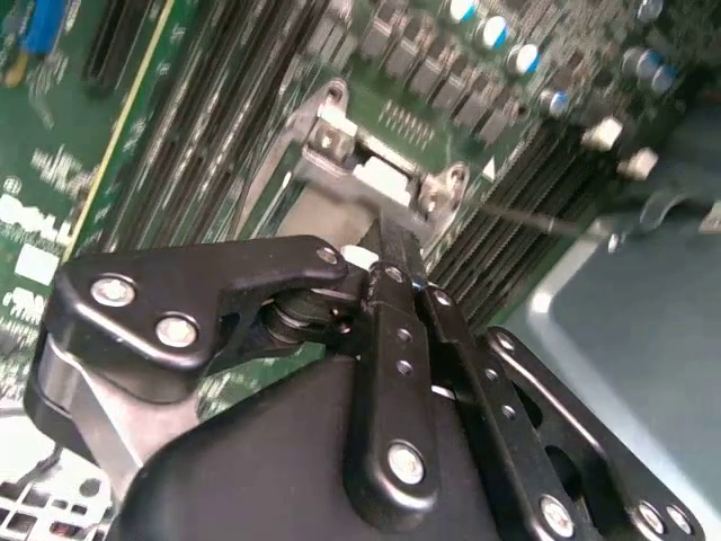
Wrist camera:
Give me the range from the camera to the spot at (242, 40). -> Its depth is about 14.4 centimetres.
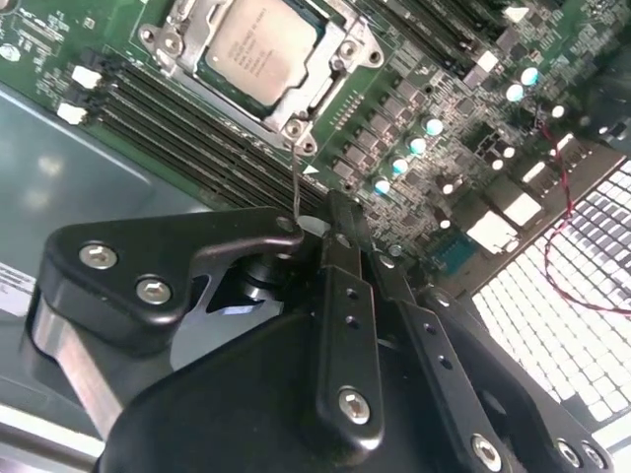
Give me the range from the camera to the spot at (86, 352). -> Its depth is about 6.5 centimetres.
